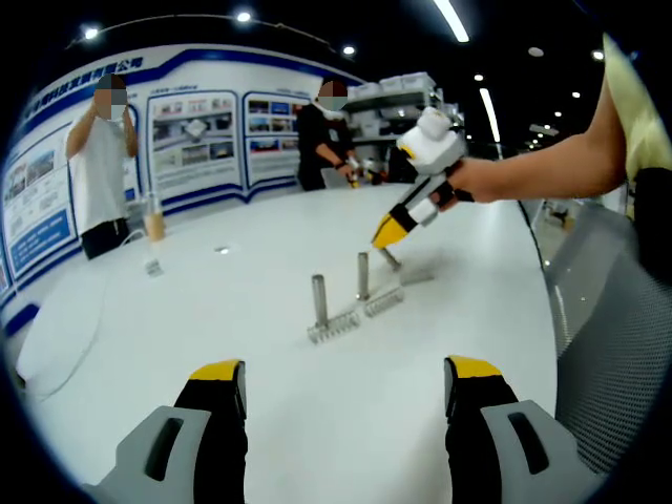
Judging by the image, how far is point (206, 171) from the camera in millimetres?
1723

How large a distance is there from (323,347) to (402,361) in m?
0.074

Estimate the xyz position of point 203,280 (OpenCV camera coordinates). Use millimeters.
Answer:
(-230, 39, 321)

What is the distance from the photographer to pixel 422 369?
0.163 meters

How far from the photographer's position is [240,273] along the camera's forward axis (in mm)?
344

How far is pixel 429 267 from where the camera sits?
336 millimetres

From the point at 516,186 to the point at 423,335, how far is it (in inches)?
8.66

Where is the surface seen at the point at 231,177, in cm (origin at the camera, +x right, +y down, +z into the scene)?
(-109.4, -80.1, 194.3)

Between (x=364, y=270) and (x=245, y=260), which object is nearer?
(x=364, y=270)

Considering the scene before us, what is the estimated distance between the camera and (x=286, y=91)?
2038 mm

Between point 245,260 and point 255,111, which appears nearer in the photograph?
point 245,260

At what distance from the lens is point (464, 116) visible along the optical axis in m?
3.331

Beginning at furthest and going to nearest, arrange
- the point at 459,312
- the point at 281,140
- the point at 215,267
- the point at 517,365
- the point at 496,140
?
the point at 496,140 → the point at 281,140 → the point at 215,267 → the point at 459,312 → the point at 517,365

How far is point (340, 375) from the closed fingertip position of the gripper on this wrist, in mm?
64

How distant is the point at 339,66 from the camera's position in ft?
7.958

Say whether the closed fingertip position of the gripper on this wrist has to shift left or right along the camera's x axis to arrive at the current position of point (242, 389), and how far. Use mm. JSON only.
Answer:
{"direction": "left", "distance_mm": 49}

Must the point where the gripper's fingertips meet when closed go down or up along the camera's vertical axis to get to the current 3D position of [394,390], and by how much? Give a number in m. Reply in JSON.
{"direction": "down", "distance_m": 0.045}

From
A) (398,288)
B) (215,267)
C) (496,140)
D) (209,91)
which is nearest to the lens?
(398,288)

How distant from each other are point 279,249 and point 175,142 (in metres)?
1.948

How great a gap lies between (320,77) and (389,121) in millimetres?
1313

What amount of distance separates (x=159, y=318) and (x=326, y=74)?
11.096 ft

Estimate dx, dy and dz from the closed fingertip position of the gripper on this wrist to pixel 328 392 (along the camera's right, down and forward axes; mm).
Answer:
(-13, 46, 35)

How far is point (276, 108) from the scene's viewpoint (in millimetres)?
2043

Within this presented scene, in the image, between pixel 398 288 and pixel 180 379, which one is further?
pixel 398 288

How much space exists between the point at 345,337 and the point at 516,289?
0.856ft

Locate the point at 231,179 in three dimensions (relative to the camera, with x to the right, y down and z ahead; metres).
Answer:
(-1.093, -0.790, 1.944)

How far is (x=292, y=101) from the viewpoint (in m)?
2.145
